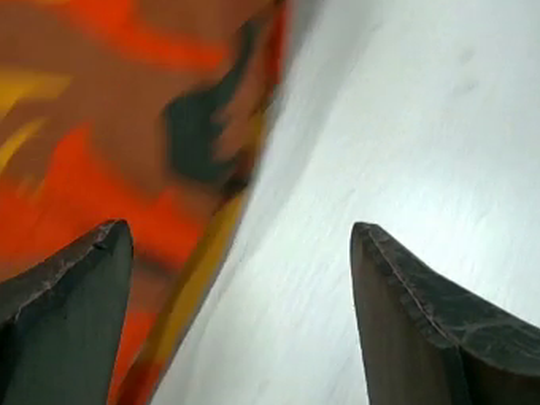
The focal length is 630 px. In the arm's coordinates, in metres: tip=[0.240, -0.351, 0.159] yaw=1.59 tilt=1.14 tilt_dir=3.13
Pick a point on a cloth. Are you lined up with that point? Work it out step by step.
Cloth: pixel (37, 83)
Where the gripper would land if lowered vertically: (231, 282)
Offset right in the picture ≈ -0.086 m
Offset up in the picture ≈ 0.082 m
Picture right, in the arm's axes = (cos(yaw), sin(yaw)) = (cos(1.59), sin(1.59)) = (-0.019, 1.000)
Picture up, in the arm's axes = (-sin(yaw), cos(yaw)) = (-1.000, -0.019)
Move = offset right × picture right + offset up × picture up = -0.086 × (-0.019, 1.000) + 0.082 × (-1.000, -0.019) = (-0.080, -0.088) m
Target = tip + move = (0.240, -0.351) + (-0.080, -0.088) = (0.160, -0.439) m
Length of the move = √((-0.080)² + (-0.088)²) = 0.119 m
Lined up (within 0.02 m)? 0.119 ≥ 0.02, so no
